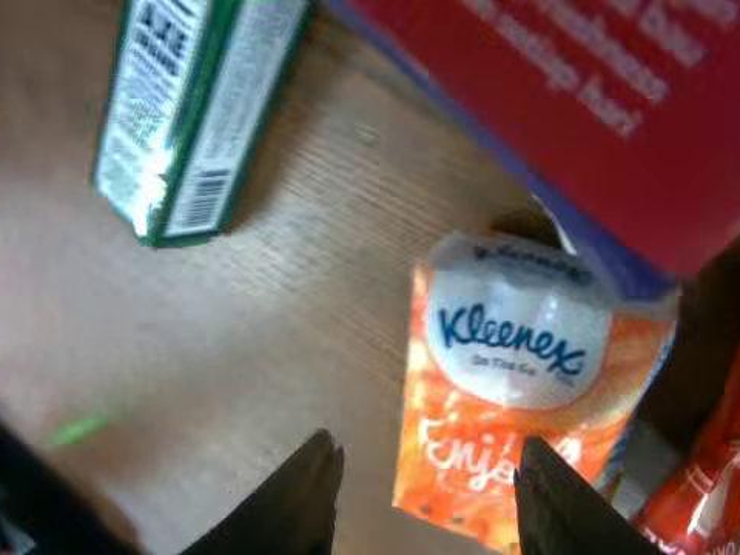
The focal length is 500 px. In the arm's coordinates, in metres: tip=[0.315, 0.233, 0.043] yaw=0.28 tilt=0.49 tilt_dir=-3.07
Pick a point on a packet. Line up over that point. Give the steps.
Packet: pixel (532, 355)
Going straight down, the gripper lands at: (463, 408)
Error right in the image ≈ 0.014 m
Error up in the image ≈ 0.016 m
Image right, in the arm's axes = (cos(yaw), sin(yaw)) = (cos(0.28), sin(0.28)) = (0.961, 0.276)
Image up, in the arm's axes = (-sin(yaw), cos(yaw)) = (-0.276, 0.961)
Move = error right × image right + error up × image up = 0.014 × (0.961, 0.276) + 0.016 × (-0.276, 0.961) = (0.009, 0.019) m
Goal = tip + move = (0.315, 0.233) + (0.009, 0.019) = (0.324, 0.252) m
Distance to move = √(0.009² + 0.019²) = 0.021 m
Lined up before the move (within 0.02 m)? 0.021 ≥ 0.02, so no
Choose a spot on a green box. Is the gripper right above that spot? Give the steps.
Green box: pixel (204, 48)
Going straight down, the gripper lands at: (463, 408)
Error right in the image ≈ -0.073 m
Error up in the image ≈ 0.077 m
Image right, in the arm's axes = (cos(yaw), sin(yaw)) = (cos(0.28), sin(0.28)) = (0.961, 0.276)
Image up, in the arm's axes = (-sin(yaw), cos(yaw)) = (-0.276, 0.961)
Move = error right × image right + error up × image up = -0.073 × (0.961, 0.276) + 0.077 × (-0.276, 0.961) = (-0.091, 0.054) m
Goal = tip + move = (0.315, 0.233) + (-0.091, 0.054) = (0.224, 0.287) m
Distance to move = √((-0.091)² + 0.054²) = 0.106 m
Lined up (within 0.02 m)? 0.106 ≥ 0.02, so no
